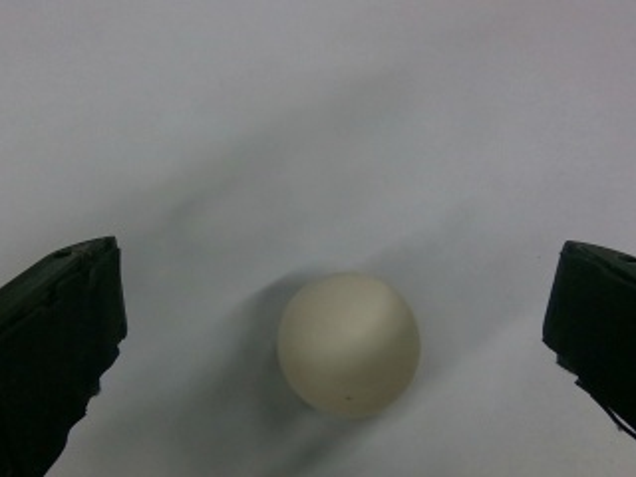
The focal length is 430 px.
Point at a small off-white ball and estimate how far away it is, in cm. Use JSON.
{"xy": [348, 344], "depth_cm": 10.6}
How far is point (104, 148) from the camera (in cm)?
15.9
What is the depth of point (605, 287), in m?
0.064
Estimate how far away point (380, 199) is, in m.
0.157
